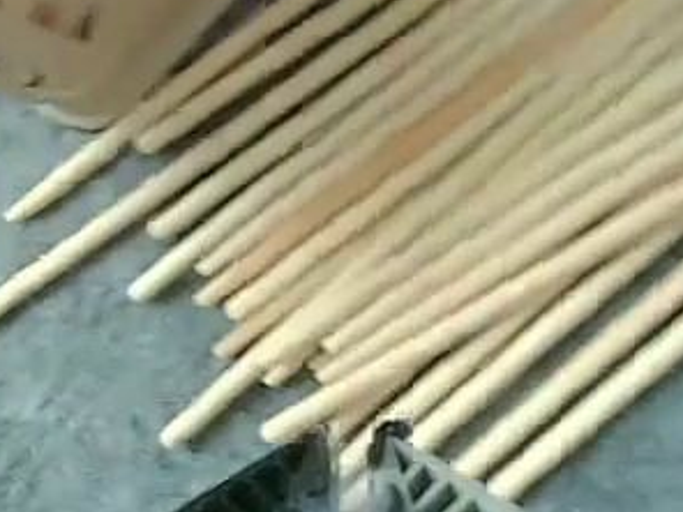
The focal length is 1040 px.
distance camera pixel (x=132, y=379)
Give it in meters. approximately 0.25 meters
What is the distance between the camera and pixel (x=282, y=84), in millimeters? approximately 240 millimeters
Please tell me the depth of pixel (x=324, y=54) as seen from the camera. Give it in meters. approximately 0.23 meters
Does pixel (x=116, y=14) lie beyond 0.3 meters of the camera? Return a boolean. false
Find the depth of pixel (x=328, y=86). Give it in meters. approximately 0.24 meters
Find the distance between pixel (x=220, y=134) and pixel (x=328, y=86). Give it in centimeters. approximately 3 centimeters
